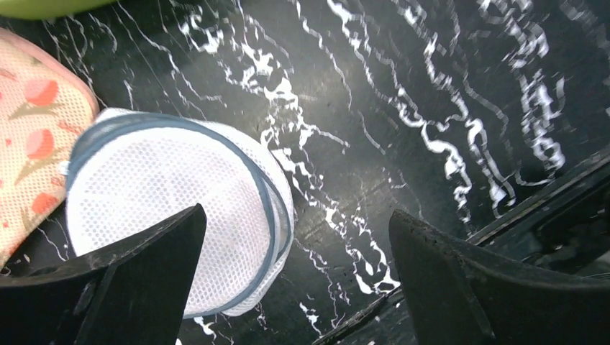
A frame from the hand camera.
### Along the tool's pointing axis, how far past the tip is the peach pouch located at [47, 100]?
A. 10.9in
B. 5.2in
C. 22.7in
B

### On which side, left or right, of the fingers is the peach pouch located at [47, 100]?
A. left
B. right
A

